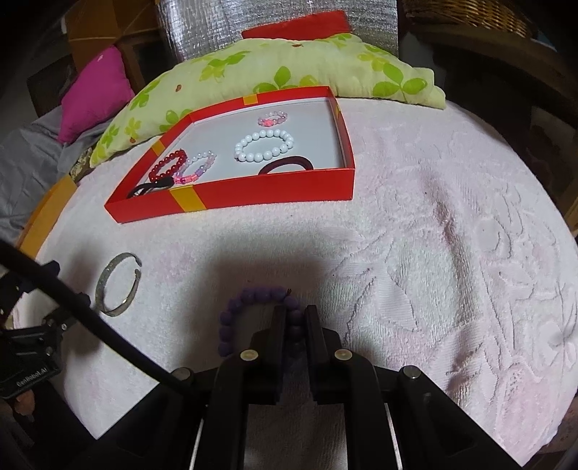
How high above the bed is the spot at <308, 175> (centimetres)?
approx. 2.9 cm

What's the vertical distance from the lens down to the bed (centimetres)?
approx. 12.2 cm

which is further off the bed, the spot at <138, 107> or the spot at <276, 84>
the spot at <138, 107>

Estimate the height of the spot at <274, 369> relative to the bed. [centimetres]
approx. 3.8 cm

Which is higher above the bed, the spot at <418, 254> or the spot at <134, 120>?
the spot at <134, 120>

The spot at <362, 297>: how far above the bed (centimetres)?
approx. 0.0 cm

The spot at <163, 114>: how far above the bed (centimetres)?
approx. 4.4 cm

